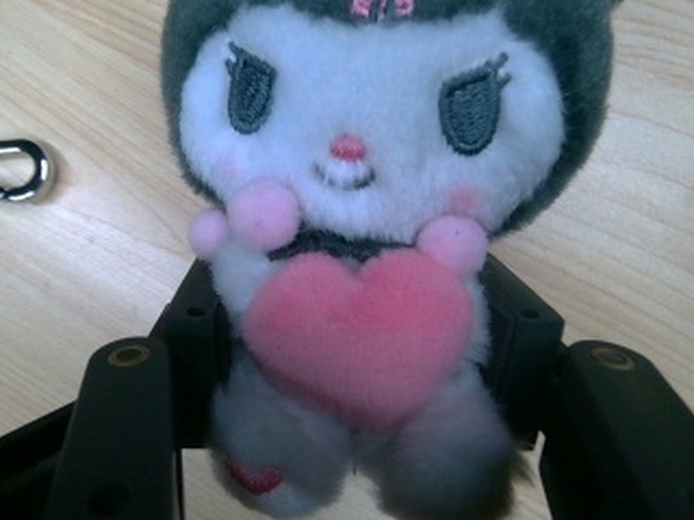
Work out how far pixel (76, 258) is from the plush toy near (365, 204). 5.4 in.
Work out how far pixel (389, 473) is from pixel (81, 206). 5.7 in.
Work out how far pixel (183, 98) is from pixel (671, 393). 3.3 in.
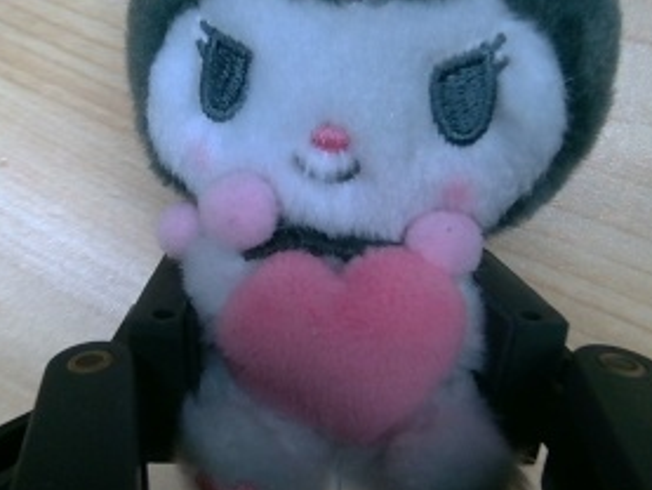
Work out how far the pink heart near (347, 333) is from the plush doll keychain near (347, 210). 0.7 in.
Work out how far pixel (333, 293) is from pixel (255, 354). 0.6 in.
Work out how far pixel (48, 295) is from pixel (358, 326). 3.2 in.
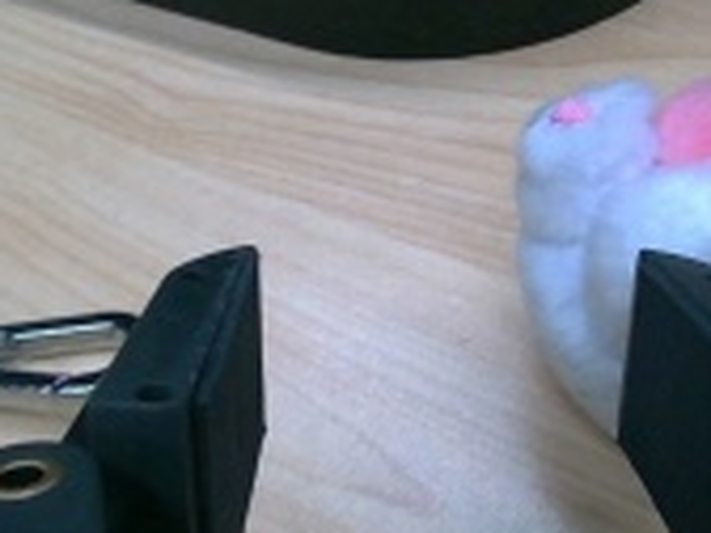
Work out how far pixel (404, 27) is from pixel (188, 52). 2.4 in.
Work out how far pixel (158, 378) is from pixel (552, 175). 3.2 in.
Work out how far pixel (531, 86) is from pixel (598, 357). 4.1 in.
